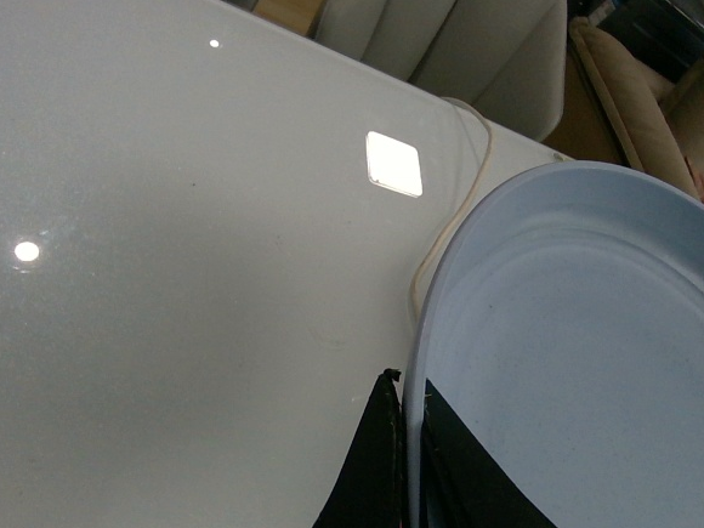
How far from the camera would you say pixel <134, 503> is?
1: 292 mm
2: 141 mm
1
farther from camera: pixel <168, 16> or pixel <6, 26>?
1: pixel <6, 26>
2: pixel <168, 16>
2
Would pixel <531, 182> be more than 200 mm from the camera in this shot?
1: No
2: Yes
1
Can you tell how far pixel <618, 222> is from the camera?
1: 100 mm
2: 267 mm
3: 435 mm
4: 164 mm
4
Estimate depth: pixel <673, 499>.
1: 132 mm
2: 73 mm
1
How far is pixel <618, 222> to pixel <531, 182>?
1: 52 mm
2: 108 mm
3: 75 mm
1
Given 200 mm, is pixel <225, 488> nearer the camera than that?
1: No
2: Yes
1
